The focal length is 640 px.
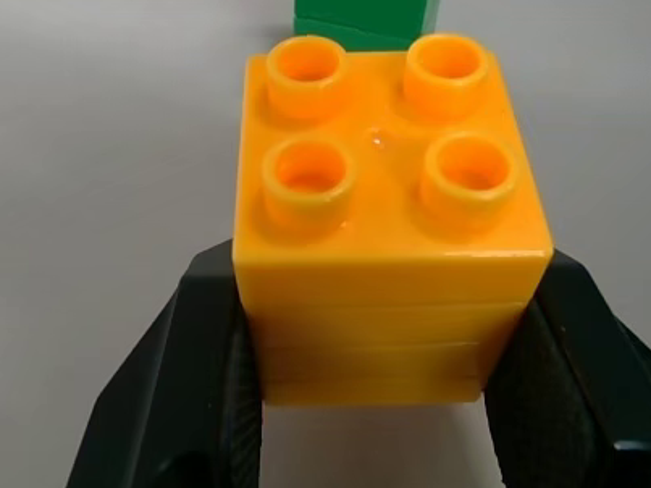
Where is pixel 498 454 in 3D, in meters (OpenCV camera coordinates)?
(0.022, 0.027, 0.083)

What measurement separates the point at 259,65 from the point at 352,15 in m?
0.077

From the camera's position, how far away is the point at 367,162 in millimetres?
74

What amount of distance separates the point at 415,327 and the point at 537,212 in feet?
0.063

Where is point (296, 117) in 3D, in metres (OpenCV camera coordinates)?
(-0.004, -0.016, 0.078)

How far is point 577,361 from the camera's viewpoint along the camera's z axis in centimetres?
6.5

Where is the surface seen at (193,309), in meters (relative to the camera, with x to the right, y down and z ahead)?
(-0.015, 0.007, 0.071)

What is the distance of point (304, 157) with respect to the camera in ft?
0.235

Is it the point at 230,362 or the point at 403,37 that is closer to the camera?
the point at 230,362

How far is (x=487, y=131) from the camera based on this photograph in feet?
0.253

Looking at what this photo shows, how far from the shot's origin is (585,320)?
2.72 inches

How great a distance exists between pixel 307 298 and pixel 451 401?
0.030 metres

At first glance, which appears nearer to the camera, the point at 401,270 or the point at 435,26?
the point at 401,270

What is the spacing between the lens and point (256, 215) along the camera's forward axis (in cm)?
7.1

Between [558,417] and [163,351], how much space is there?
0.041 meters

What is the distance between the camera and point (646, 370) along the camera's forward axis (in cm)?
6.5

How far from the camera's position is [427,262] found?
0.220 feet

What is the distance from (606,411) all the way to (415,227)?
2.6cm

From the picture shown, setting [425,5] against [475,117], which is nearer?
[475,117]

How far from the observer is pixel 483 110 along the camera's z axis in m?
0.079
